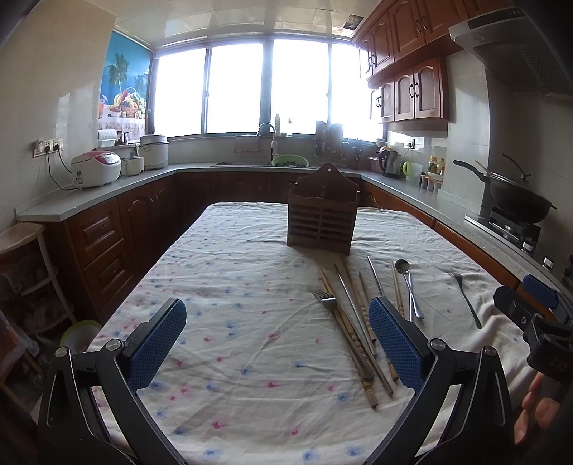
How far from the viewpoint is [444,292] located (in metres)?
0.320

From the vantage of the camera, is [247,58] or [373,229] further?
[247,58]

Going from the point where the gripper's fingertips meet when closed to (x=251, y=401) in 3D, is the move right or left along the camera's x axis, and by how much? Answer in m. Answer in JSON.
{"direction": "left", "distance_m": 0.023}

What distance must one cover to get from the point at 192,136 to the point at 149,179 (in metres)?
1.126

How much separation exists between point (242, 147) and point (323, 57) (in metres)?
1.390

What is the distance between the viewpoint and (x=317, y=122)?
1.836 metres

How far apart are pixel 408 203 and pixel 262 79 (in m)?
1.943

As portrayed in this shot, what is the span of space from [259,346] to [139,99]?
2.607 m

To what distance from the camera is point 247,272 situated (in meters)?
0.389

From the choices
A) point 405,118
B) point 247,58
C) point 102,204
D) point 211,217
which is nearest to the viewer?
point 211,217

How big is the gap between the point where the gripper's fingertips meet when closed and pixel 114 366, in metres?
0.098

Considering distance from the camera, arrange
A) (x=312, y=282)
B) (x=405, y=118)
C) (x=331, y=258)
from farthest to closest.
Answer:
(x=405, y=118) > (x=331, y=258) > (x=312, y=282)

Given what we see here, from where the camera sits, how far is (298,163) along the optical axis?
6.082 ft

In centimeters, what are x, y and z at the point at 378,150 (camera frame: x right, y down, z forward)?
(102.3, -84.4, 192.8)

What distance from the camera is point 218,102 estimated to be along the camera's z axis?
2.023 metres

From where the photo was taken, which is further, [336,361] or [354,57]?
[354,57]

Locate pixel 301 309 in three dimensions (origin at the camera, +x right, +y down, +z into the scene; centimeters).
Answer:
(3.7, 10.7, 30.2)

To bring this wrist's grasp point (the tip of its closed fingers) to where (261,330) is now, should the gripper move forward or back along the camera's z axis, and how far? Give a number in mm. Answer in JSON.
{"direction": "forward", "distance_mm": 132}

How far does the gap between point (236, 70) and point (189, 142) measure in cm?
95.9

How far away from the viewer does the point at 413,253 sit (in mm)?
472

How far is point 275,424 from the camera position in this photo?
0.478ft

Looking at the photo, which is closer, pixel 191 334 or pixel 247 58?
pixel 191 334

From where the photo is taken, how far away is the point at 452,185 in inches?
35.07

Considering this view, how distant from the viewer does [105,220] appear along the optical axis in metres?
0.835

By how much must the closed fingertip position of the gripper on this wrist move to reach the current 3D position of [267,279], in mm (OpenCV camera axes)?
(-13, 41, 242)

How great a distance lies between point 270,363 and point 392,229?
1.864 feet

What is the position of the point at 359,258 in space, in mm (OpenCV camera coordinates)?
(178, 50, 449)
